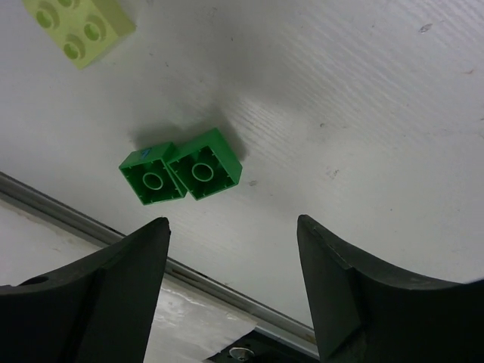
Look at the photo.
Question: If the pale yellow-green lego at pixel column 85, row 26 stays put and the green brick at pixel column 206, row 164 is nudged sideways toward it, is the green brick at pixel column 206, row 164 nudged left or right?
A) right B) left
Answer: B)

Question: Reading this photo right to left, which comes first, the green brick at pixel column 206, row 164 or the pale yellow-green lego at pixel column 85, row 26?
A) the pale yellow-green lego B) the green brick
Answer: B)

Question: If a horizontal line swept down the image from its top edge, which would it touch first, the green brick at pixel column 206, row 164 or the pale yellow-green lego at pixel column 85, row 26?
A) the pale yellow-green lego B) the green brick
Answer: A)

